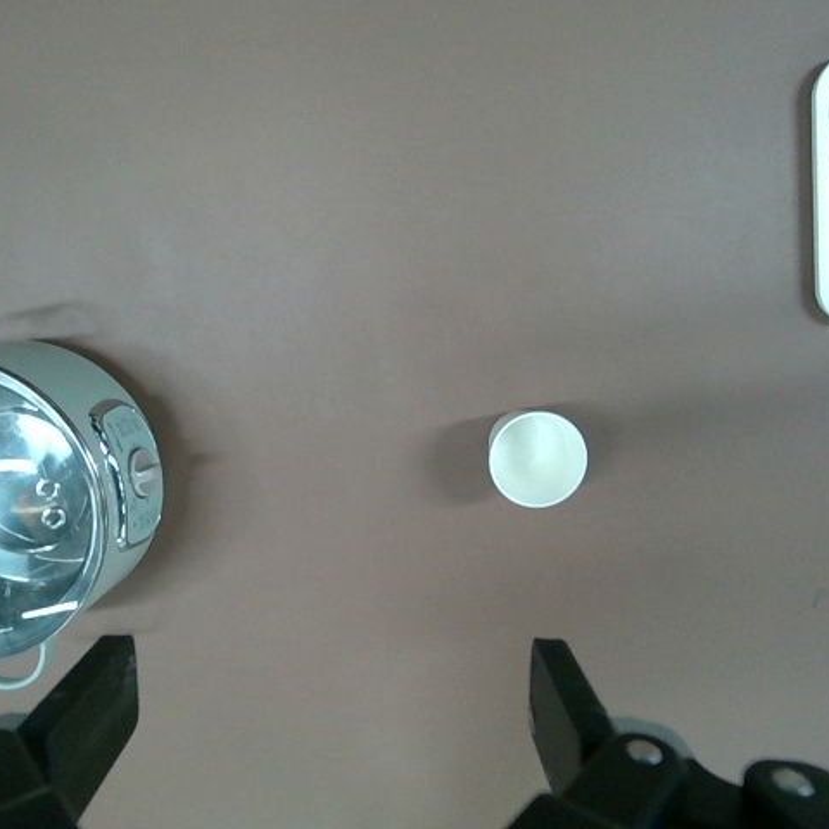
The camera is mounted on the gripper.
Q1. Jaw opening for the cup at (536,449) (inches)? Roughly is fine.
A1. 3in

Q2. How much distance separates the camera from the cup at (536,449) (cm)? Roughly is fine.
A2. 54cm

